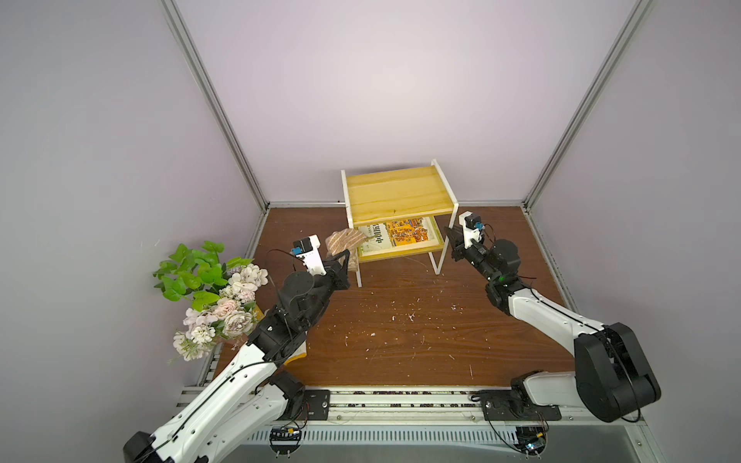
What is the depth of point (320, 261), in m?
0.613
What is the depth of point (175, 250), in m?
0.684
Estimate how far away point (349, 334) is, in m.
0.878
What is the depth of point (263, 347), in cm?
50.3
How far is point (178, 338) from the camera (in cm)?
67.2
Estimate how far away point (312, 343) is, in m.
0.863
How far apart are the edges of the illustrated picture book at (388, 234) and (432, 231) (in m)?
0.148
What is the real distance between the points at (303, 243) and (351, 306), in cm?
41.7
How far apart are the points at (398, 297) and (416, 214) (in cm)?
34.2
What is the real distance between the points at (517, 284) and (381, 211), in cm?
37.9
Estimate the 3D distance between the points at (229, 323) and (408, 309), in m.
0.536
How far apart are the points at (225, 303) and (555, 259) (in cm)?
114.6
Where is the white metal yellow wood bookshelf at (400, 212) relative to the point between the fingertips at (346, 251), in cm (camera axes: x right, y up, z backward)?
13.9, 10.0, -4.8
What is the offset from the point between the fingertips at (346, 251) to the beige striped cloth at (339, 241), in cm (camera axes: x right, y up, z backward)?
-1.5, 2.6, 2.7
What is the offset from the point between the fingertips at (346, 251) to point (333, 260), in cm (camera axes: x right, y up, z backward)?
-2.2, -1.5, 6.6
